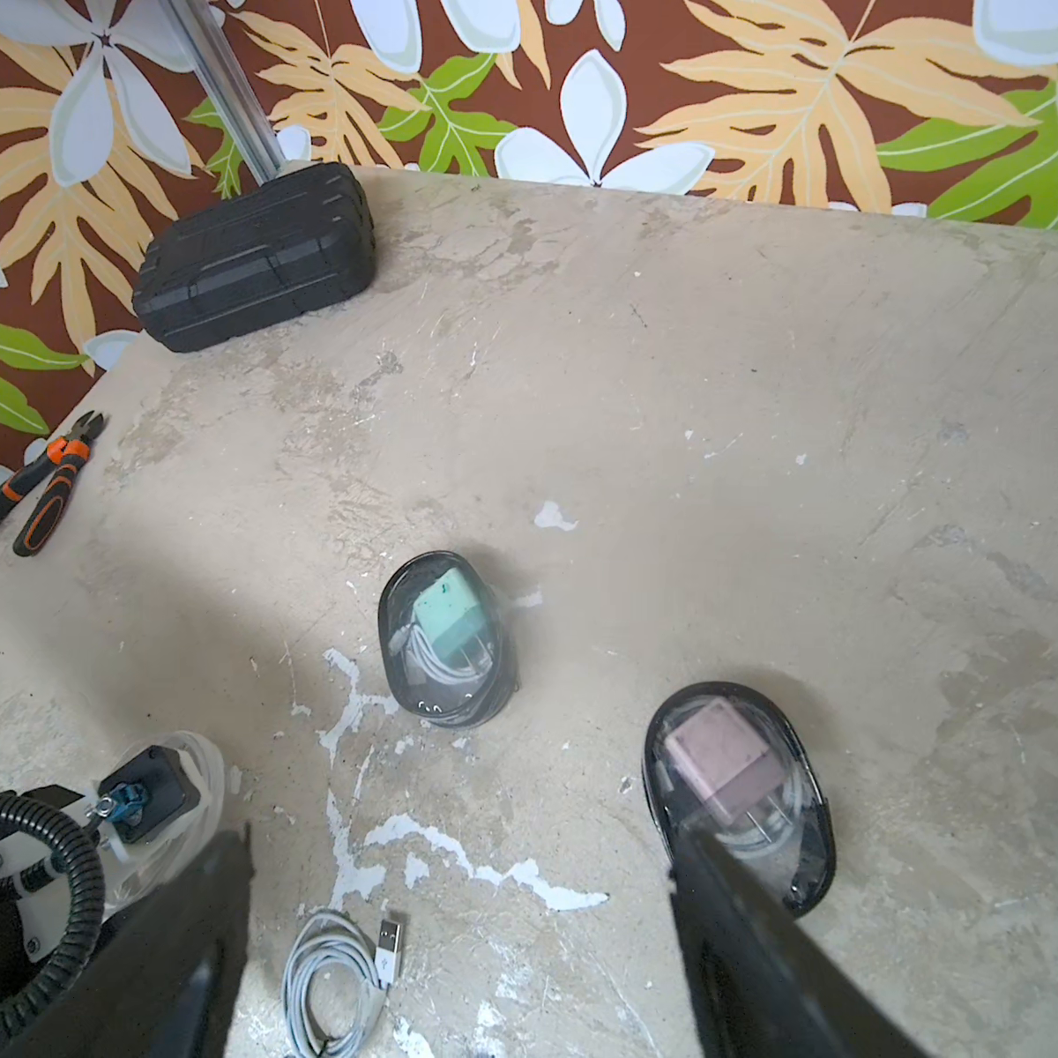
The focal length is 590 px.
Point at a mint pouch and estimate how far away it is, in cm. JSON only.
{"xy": [465, 715], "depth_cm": 34.8}
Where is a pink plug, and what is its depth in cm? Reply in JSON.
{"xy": [718, 764], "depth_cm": 29.1}
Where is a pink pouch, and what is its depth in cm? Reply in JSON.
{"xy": [804, 870], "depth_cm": 26.6}
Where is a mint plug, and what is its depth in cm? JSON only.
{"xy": [445, 613], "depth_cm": 37.6}
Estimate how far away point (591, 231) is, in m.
0.550
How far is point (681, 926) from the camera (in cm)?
9.2
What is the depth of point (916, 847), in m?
0.282
